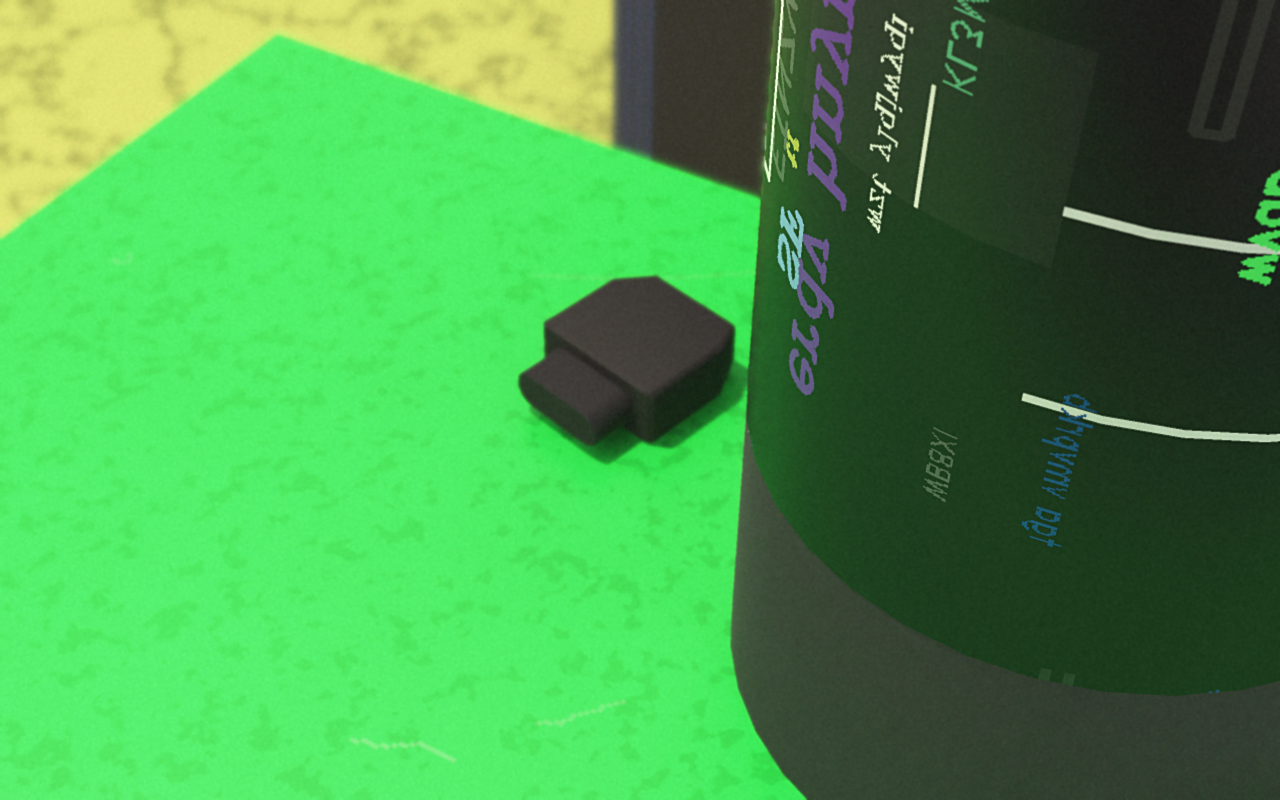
Prompt: What's the camera-distance offset of the spot at pixel x=403, y=20 beyond the plug at x=629, y=360?
Response: 72.7 inches.

Prompt: Depth order question: does the spot at pixel x=1039, y=21 come after the spot at pixel x=798, y=343 going away from the camera? Return a boolean.
Response: False

Prompt: Could you estimate how far the spot at pixel x=965, y=499 is from the camera?
Response: 6.2 inches.

Prompt: how far away is the spot at pixel x=694, y=394 from the camera in this shot
Response: 9.7 inches.

Prompt: Need depth of the spot at pixel x=1204, y=630 from the camera.
Response: 6.3 inches.

